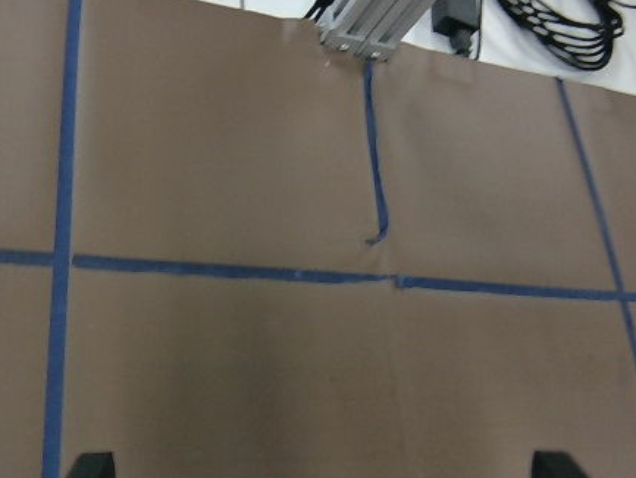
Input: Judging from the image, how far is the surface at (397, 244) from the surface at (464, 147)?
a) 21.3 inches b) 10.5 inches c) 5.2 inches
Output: c) 5.2 inches
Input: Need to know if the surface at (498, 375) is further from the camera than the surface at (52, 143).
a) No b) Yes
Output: b) Yes
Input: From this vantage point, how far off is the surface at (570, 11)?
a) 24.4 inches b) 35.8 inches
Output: b) 35.8 inches
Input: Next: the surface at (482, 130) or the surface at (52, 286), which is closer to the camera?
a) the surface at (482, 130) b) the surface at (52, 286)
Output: b) the surface at (52, 286)
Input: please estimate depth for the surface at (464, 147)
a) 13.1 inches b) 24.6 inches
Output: b) 24.6 inches
